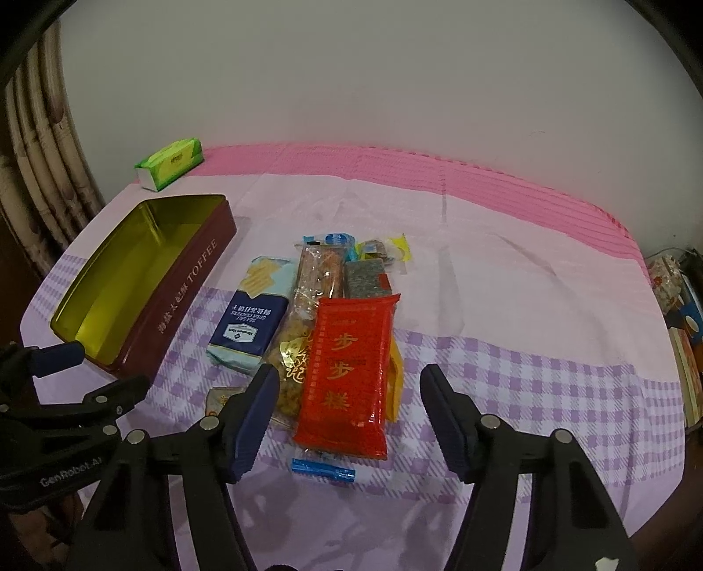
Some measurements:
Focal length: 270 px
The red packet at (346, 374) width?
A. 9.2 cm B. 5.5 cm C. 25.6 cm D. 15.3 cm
B.
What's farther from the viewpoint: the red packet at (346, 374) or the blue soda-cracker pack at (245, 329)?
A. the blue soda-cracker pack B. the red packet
A.
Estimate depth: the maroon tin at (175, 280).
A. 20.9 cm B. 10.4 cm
A.
